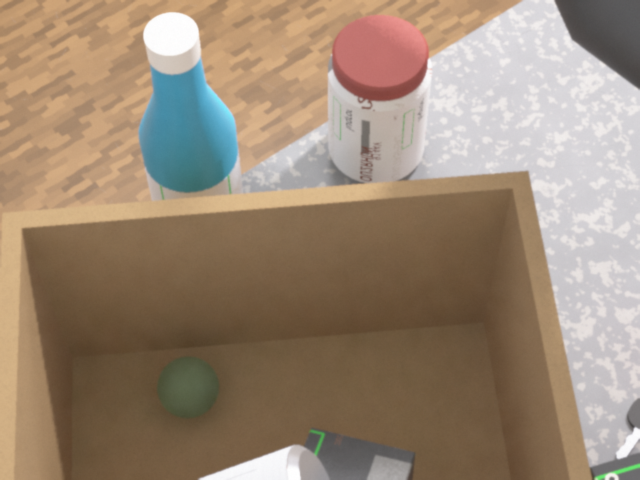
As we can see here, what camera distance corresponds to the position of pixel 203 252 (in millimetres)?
778

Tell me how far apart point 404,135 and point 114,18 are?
4.396 ft

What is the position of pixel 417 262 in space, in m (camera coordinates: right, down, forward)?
(0.060, 0.014, 0.812)

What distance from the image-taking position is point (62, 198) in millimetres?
1971

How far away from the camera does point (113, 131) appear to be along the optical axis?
2.033m

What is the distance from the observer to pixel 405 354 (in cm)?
88.0

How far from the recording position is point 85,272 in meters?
0.786

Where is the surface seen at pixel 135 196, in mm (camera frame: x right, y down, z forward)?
(-277, -65, 1972)

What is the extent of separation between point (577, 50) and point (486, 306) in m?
0.254

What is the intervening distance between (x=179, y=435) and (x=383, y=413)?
0.133 metres

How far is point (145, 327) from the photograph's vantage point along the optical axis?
33.59 inches

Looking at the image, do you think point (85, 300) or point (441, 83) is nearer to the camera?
point (85, 300)

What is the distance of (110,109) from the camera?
6.742 feet

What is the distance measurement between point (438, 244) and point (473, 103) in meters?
0.225

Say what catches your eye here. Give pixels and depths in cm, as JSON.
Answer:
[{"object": "bottle", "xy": [185, 119], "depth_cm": 77.0}, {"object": "jar", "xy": [378, 98], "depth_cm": 86.3}]

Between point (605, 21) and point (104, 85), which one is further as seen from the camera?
point (104, 85)

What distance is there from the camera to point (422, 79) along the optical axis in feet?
2.857

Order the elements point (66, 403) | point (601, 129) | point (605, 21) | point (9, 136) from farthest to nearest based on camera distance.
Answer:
point (9, 136) > point (601, 129) > point (66, 403) > point (605, 21)
